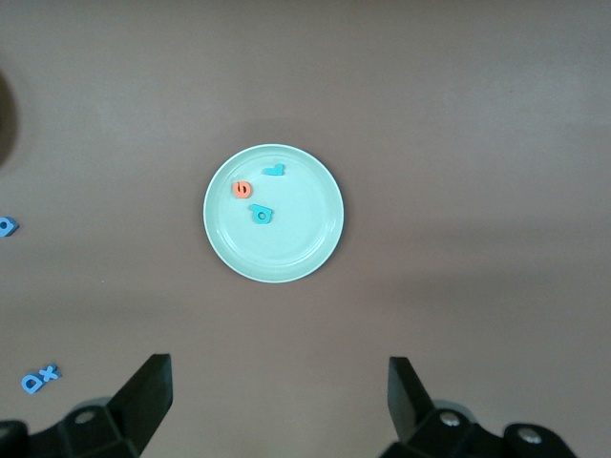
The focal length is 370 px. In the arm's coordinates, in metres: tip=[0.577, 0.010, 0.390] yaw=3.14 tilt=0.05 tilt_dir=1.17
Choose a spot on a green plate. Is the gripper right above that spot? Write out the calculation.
Green plate: at (287, 250)
Going straight down, the gripper lands at: (302, 228)
Error right in the picture ≈ -0.024 m
Error up in the picture ≈ -0.033 m
Picture right, in the arm's axes = (cos(yaw), sin(yaw)) = (cos(3.14), sin(3.14)) = (-1.000, 0.002)
Picture up, in the arm's axes = (-sin(yaw), cos(yaw)) = (-0.002, -1.000)
Move = error right × picture right + error up × picture up = -0.024 × (-1.000, 0.002) + (-0.033) × (-0.002, -1.000) = (0.024, 0.033) m
New position = tip + move = (0.577, 0.010) + (0.024, 0.033) = (0.601, 0.043) m
Distance to move = √(0.024² + 0.033²) = 0.041 m
Lined up (within 0.02 m)? 0.041 ≥ 0.02, so no
